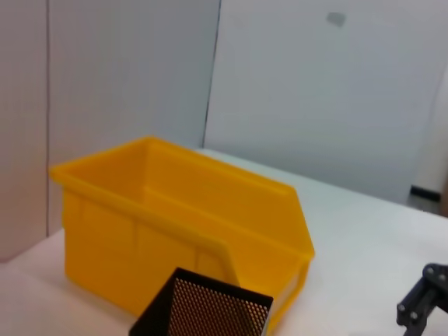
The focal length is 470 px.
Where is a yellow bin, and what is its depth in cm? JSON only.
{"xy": [213, 205], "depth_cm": 50.8}
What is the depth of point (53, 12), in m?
0.462
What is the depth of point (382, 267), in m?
0.593
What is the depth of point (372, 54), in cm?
82.0
